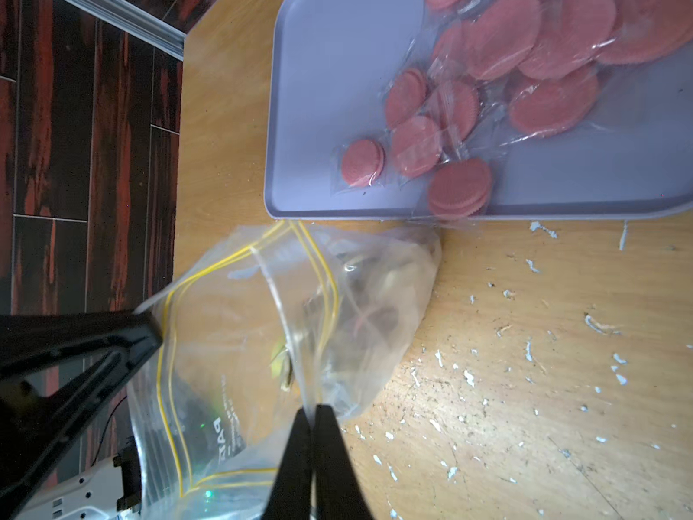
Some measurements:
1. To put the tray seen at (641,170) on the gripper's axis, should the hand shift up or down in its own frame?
up
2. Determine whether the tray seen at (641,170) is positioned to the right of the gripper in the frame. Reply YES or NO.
YES
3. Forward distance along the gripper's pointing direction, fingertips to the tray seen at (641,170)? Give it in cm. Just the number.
10.3
